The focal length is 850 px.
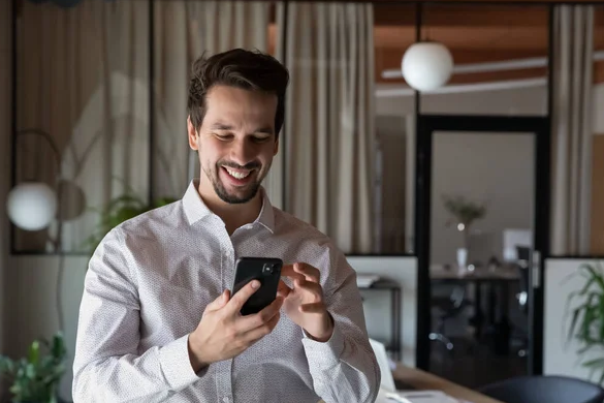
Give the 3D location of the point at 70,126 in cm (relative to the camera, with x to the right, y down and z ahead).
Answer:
(-164, -53, 607)

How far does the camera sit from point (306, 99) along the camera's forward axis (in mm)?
6250

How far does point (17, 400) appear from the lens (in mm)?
5343

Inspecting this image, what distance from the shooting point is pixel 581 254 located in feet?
21.0

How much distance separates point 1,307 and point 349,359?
4.80 meters

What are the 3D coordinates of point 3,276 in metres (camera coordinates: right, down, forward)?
(-2.07, 0.52, 5.92)

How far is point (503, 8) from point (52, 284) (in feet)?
12.7

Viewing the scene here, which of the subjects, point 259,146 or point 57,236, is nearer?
point 259,146

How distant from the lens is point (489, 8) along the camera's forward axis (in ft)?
20.9

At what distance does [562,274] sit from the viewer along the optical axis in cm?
636

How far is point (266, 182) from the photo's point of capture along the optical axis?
20.2 ft

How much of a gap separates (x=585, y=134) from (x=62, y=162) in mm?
3842

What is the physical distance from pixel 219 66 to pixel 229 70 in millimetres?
26

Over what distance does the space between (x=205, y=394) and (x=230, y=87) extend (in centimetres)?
57

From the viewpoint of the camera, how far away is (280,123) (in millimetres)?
1692

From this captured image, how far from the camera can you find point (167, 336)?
1548 mm

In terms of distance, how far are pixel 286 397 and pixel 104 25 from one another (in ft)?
16.2

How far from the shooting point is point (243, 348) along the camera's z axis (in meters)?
1.39

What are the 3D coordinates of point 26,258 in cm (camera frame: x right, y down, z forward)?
(-196, 41, 607)

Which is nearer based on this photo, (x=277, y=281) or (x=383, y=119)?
(x=277, y=281)
